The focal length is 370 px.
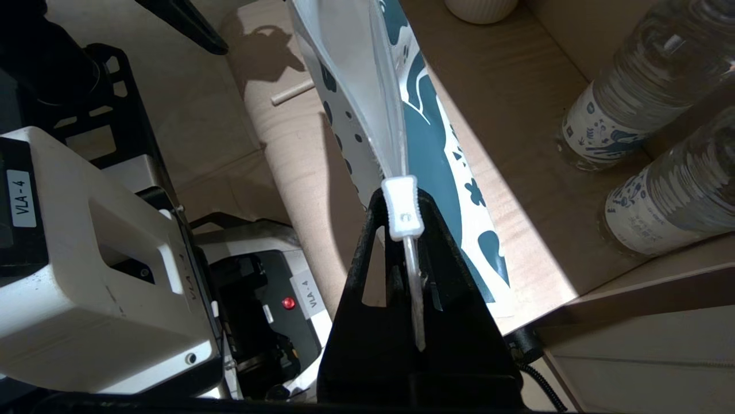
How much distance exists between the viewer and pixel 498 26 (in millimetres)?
440

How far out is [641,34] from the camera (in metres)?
0.260

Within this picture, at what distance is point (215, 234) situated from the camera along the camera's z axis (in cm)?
91.5

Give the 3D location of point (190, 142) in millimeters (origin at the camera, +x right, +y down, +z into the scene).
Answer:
(-642, -235, 1309)

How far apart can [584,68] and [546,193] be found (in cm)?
15.9

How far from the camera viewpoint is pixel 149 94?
1.395m

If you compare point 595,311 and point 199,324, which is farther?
point 199,324

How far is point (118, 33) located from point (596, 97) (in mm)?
1834

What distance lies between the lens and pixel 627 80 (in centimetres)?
27.4

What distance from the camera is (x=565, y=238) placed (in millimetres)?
349

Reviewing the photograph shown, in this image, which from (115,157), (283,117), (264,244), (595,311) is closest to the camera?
(595,311)

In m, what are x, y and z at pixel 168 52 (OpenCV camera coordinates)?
(-0.809, -0.620, 1.459)

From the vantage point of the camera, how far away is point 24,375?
0.269m

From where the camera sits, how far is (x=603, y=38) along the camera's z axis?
14.72 inches

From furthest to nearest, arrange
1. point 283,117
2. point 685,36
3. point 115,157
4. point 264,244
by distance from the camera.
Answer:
point 264,244, point 115,157, point 283,117, point 685,36

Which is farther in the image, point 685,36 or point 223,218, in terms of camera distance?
point 223,218

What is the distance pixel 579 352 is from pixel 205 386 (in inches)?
31.02

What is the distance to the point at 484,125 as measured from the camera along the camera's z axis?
394 mm

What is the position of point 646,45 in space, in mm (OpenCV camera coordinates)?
(193, -113, 255)

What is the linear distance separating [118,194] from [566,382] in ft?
3.487

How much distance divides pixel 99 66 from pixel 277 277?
0.528 metres

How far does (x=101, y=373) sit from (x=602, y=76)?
51.5 cm

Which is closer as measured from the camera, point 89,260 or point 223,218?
point 89,260
